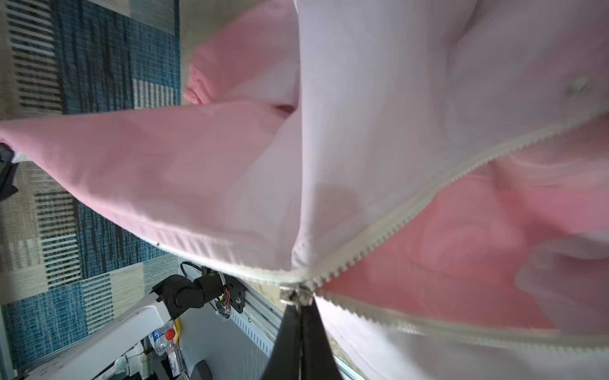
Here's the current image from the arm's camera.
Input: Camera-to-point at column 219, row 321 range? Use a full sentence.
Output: The picture puts the point at column 219, row 321 at a depth of 612 millimetres.
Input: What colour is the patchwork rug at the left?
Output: It is a mix of blue and beige.
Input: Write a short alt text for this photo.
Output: A dark gripper holds the zip of a pale pink fabric item, with a robot arm and a patterned rug in the background.
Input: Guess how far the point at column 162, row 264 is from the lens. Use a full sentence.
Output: Seen from the camera, the point at column 162, row 264 lies at a depth of 763 millimetres.
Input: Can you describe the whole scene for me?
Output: Pink fabric with a pale zip fills most of the view, and dark gripper fingers reach up from the bottom to the point where the zip's two sides meet. On the left there is a blue and beige patchwork rug. Part of a white and black robot arm shows at the lower left, near a grey surface with some small items on it.
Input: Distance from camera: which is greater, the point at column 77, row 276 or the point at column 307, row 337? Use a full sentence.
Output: Out of the point at column 77, row 276 and the point at column 307, row 337, the one further from the camera is the point at column 77, row 276.
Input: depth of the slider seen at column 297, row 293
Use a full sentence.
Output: The depth of the slider seen at column 297, row 293 is 87 millimetres.
